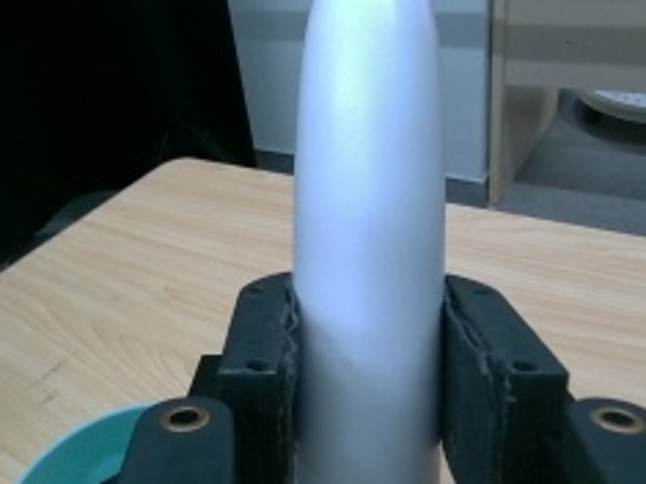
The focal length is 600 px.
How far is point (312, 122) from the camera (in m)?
0.091
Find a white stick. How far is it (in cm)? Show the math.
Position in the image: (366, 262)
Endpoints: (294, 285), (440, 286)
Size in pixels = sqrt((440 - 294)^2 + (286 - 285)^2) = 146 px
Physical size: about 2.2 cm
Depth = focal length * physical size / size in pixels = 600 * 2.2 / 146 = 9.0 cm
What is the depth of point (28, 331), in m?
0.436
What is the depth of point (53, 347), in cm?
41.9
